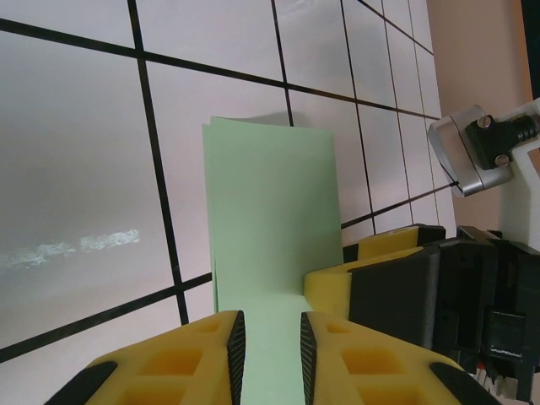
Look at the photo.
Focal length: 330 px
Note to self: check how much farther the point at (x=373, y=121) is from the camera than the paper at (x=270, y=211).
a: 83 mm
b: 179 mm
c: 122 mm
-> c
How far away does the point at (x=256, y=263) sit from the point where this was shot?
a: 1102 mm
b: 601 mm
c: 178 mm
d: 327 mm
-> c
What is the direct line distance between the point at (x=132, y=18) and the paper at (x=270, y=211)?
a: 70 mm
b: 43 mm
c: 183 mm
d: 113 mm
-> d
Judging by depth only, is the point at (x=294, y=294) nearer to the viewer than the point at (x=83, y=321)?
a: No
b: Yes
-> a
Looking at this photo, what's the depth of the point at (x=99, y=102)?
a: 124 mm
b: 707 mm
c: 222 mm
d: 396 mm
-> a
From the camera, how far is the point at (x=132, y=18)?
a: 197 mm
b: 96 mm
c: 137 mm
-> c
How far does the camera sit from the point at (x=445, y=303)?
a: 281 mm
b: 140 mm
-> b
